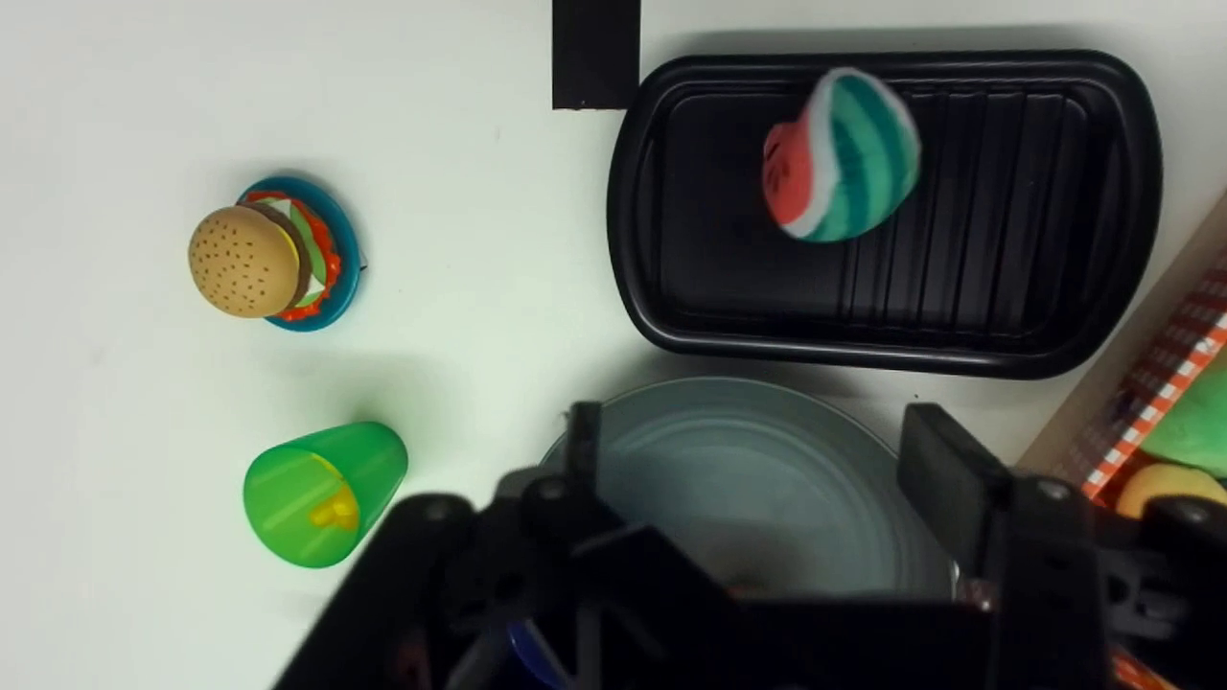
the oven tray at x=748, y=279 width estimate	15.5 centimetres
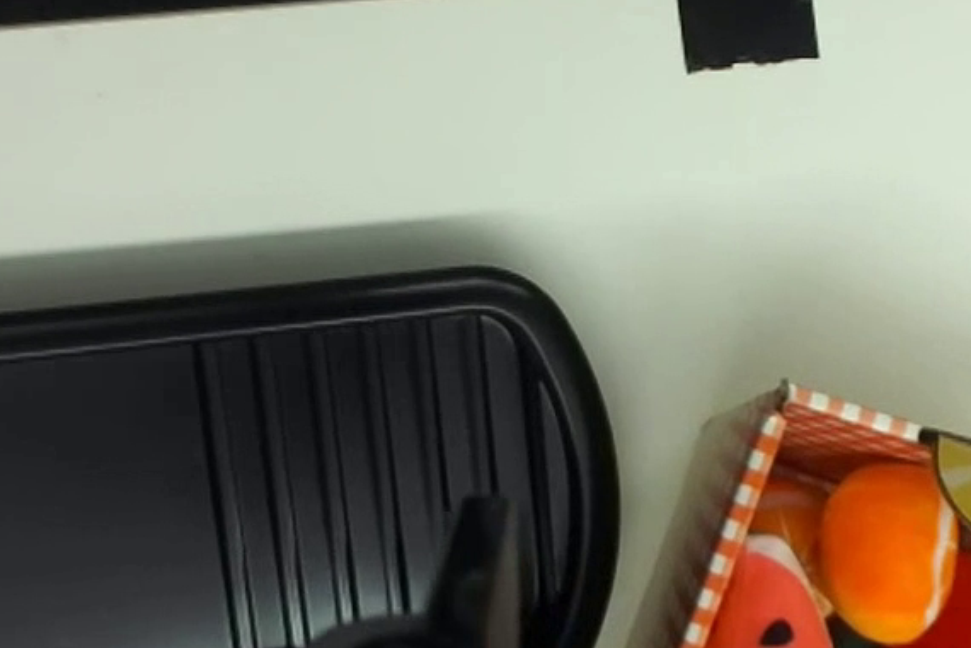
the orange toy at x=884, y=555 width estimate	4.2 centimetres
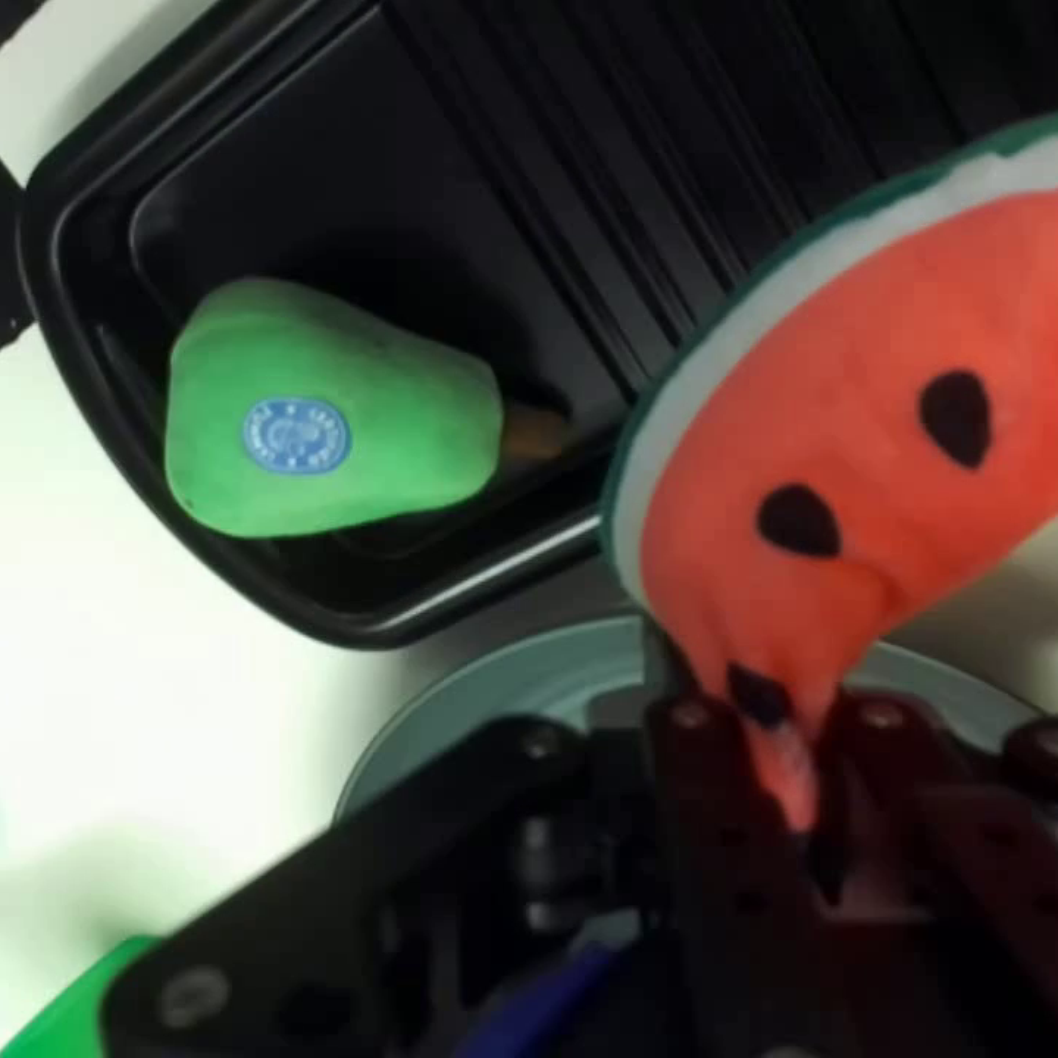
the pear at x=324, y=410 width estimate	4.8 centimetres
